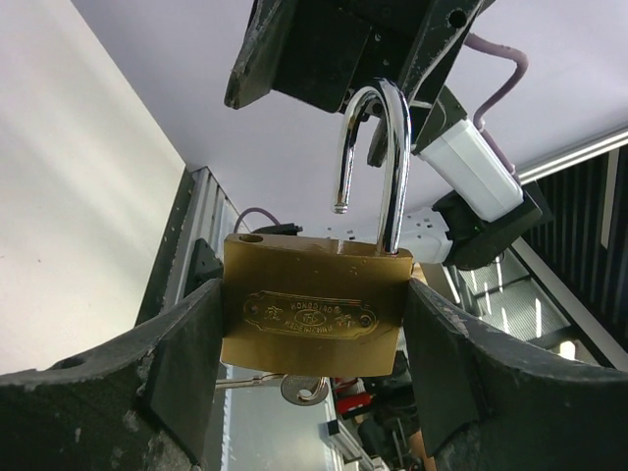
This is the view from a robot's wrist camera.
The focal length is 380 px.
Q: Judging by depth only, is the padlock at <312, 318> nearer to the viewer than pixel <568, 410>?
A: no
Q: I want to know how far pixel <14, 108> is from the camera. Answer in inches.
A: about 12.9 inches
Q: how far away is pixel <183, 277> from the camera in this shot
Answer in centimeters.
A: about 48.0 centimeters
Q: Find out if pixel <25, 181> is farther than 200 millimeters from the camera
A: yes
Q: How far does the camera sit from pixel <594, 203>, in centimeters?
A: about 260.0 centimeters
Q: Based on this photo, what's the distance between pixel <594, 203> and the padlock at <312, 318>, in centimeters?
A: about 311.8 centimeters
